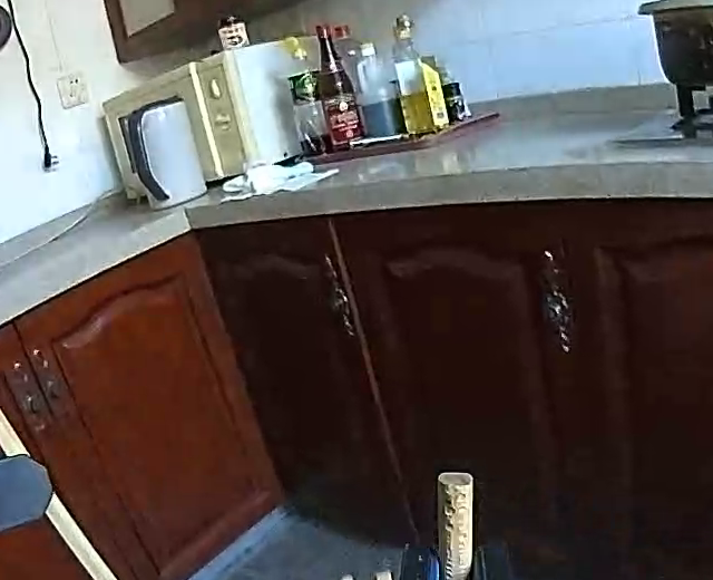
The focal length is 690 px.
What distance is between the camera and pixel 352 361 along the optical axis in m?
1.215

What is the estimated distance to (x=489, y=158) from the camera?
0.950m

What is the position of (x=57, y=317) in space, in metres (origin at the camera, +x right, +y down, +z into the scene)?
(-0.537, 0.034, 1.153)

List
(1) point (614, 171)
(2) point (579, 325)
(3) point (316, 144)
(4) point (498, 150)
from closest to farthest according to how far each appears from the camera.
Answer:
1. (1) point (614, 171)
2. (2) point (579, 325)
3. (4) point (498, 150)
4. (3) point (316, 144)

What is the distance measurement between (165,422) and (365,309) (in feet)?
1.597

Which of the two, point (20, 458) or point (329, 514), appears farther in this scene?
point (329, 514)

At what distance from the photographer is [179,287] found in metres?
1.343

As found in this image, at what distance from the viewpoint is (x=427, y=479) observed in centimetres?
122.2

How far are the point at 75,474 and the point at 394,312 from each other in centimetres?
66.1

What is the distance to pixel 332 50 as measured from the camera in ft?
4.490

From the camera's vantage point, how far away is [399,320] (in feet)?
3.646

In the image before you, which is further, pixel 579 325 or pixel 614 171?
pixel 579 325

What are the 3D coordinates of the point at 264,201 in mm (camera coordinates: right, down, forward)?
(-161, -156, 1191)

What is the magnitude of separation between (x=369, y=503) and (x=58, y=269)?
768 millimetres

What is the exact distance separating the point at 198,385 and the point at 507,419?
0.653m

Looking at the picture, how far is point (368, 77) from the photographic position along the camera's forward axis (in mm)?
1351

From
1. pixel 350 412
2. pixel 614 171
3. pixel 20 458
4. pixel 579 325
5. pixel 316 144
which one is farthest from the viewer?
pixel 316 144

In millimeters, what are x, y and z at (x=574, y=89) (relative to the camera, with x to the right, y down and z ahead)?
(433, -422, 1327)

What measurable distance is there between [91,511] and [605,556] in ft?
3.081

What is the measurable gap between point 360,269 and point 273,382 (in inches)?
15.49

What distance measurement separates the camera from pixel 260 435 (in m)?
1.507

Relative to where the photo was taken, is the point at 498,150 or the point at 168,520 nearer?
the point at 498,150

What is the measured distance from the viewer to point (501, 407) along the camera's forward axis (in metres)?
1.046
